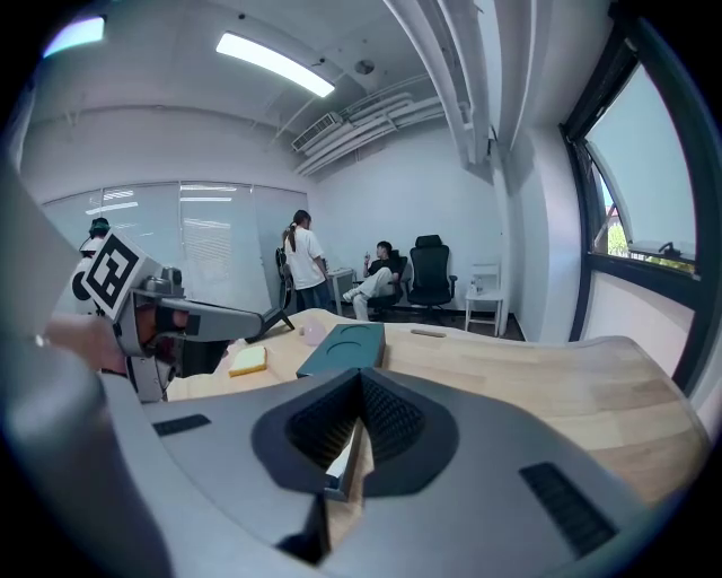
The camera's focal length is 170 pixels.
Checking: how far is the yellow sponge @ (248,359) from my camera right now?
Around 17.3 in.
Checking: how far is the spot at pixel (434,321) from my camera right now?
Around 85.8 in.
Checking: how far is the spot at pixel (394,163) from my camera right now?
Around 89.9 in.
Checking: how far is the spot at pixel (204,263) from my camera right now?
Around 74.5 in.
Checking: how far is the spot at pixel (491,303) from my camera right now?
Around 77.6 in.
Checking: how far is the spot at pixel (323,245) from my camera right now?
Around 133.4 in.
